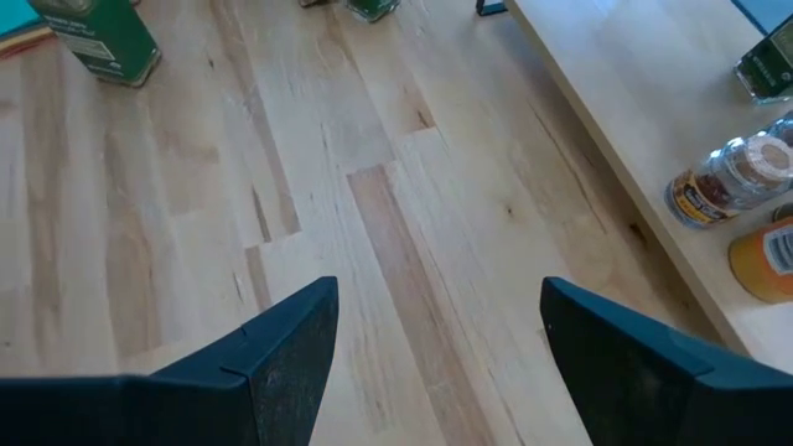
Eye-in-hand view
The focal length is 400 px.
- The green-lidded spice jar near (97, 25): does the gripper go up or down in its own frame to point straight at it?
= Up
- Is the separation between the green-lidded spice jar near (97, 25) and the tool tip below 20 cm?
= No
